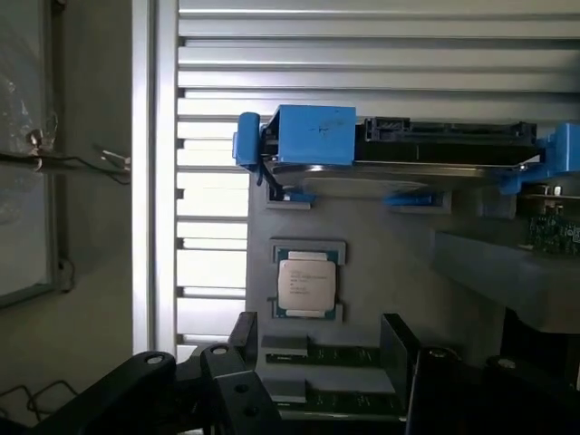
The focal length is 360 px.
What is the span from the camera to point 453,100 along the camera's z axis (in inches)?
10.75

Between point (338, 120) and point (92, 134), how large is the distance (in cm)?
117.3

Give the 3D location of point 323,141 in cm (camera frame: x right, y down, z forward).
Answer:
(1.1, -2.7, 12.1)

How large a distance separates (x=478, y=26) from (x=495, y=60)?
2.8 cm

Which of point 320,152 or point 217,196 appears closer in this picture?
point 320,152

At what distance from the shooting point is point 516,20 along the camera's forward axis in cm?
26.7

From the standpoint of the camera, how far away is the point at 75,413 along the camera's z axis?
0.071 m

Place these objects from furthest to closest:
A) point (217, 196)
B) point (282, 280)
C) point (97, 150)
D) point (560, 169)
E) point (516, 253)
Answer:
point (97, 150)
point (217, 196)
point (282, 280)
point (516, 253)
point (560, 169)

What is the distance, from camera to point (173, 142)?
285 mm

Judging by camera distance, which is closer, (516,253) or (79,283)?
(516,253)

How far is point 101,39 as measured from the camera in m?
1.076

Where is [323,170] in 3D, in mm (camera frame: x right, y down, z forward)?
(13, -19, 133)

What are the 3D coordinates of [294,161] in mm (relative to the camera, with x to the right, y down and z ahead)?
(2, -20, 121)

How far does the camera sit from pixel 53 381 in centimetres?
117.1

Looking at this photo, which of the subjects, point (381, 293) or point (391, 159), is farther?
point (381, 293)

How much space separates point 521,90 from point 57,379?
1446 millimetres

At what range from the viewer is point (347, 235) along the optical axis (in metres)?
0.274

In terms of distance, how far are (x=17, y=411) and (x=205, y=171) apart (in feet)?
4.581

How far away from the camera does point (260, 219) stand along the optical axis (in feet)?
0.908

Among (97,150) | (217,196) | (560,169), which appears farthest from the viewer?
(97,150)

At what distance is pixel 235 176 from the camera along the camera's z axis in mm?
284

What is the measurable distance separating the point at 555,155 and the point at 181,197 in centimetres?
24.5

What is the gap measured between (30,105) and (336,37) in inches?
40.57
